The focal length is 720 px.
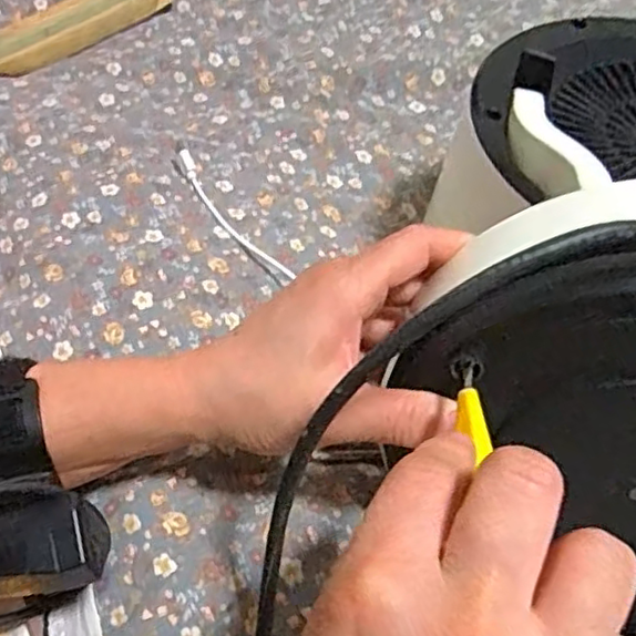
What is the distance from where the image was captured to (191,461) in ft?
1.098

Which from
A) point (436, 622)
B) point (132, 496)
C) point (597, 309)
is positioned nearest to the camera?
point (436, 622)

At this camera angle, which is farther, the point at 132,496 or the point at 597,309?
the point at 132,496

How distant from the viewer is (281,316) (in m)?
0.288

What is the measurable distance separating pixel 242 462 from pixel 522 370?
0.461 feet

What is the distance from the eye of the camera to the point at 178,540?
12.26 inches

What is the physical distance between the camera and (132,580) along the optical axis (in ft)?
0.998

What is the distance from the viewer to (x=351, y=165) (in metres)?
0.524

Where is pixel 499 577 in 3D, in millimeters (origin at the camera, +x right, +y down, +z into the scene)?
(40, 60, 163)

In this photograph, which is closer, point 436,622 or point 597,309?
point 436,622

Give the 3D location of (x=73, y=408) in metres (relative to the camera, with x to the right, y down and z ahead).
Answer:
(-0.100, 0.038, 0.276)

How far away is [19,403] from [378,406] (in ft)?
0.470

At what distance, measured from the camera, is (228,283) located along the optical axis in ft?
1.328

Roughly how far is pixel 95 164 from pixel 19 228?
6.8cm

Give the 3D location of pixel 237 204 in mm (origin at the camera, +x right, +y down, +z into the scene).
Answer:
(-55, -69, 458)

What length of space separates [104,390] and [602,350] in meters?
0.183

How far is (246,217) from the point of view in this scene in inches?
17.66

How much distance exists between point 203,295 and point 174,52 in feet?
0.943

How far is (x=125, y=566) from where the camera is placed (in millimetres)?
306

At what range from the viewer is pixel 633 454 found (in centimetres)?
26.9

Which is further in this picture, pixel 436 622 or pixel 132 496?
pixel 132 496

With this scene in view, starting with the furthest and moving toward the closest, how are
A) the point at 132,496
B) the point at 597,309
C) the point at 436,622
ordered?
the point at 132,496 > the point at 597,309 > the point at 436,622

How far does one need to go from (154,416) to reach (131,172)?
0.224 metres
